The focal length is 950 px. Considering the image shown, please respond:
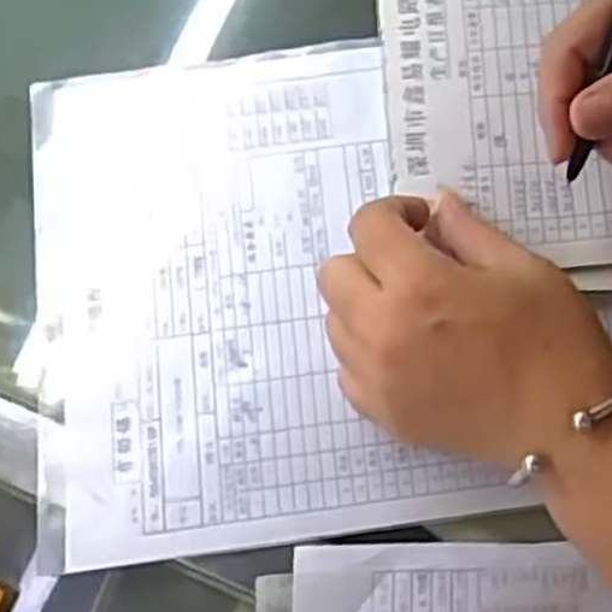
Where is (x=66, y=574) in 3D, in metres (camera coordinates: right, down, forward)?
(-0.091, 0.104, 0.385)

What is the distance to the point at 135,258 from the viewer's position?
42.5 cm

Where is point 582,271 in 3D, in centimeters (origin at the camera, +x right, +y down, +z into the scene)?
(11.4, -1.4, 38.1)

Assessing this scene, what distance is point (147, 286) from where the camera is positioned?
1.383 ft

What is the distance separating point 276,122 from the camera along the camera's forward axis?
43.3cm

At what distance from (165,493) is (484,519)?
0.419 ft

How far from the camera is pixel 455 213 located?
1.235 ft

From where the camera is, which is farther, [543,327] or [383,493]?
[383,493]

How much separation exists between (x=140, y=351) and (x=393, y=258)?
13.1cm

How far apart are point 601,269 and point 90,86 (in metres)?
0.243

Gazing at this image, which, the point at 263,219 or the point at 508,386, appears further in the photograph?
the point at 263,219

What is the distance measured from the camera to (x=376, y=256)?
341 millimetres

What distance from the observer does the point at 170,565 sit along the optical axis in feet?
1.257

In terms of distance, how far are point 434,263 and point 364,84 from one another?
0.423 ft

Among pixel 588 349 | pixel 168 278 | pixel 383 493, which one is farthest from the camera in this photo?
pixel 168 278

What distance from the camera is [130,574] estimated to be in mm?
382

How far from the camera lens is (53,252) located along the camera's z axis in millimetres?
434

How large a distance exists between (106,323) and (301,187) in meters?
0.101

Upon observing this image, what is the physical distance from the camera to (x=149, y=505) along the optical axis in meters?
0.390

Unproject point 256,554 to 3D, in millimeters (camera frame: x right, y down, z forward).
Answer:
(-19, 98, 379)

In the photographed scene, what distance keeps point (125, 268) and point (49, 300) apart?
0.115 feet

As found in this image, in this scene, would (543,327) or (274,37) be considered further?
(274,37)

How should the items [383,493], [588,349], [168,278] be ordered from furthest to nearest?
1. [168,278]
2. [383,493]
3. [588,349]
